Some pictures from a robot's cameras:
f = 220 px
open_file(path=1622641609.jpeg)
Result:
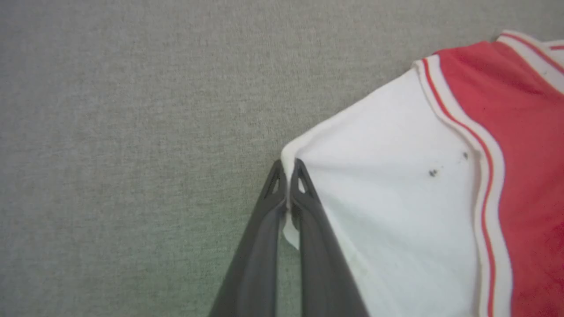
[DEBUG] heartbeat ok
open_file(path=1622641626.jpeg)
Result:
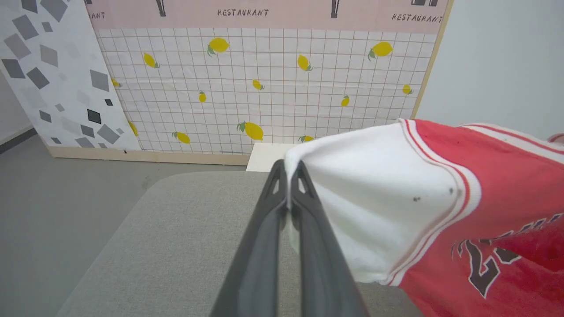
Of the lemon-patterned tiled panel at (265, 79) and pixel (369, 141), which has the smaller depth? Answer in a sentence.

When the lemon-patterned tiled panel at (265, 79) and pixel (369, 141) are compared by distance to the camera, the closer is pixel (369, 141).

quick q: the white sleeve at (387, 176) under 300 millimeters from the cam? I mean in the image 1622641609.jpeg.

Yes

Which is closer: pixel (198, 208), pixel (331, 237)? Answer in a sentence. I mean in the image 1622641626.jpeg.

Comparing pixel (198, 208) with pixel (331, 237), the nearer to the camera is pixel (331, 237).

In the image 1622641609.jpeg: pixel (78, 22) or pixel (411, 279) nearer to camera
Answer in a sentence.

In the depth comparison of pixel (78, 22) and pixel (411, 279), the closer one is pixel (411, 279).

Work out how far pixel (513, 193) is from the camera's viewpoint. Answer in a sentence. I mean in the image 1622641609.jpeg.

The distance from the camera to pixel (513, 193) comes out to 116 millimeters.

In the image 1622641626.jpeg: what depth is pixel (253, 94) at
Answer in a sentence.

Measured from the camera, pixel (253, 94) is 873 millimeters away.

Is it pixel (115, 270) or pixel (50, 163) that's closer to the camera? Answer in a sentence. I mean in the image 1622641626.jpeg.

Depth-wise, of pixel (115, 270) and pixel (50, 163), the nearer is pixel (115, 270).

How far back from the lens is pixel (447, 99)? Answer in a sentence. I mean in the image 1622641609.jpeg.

Along the camera's viewing axis, pixel (447, 99) is 132 millimeters out.

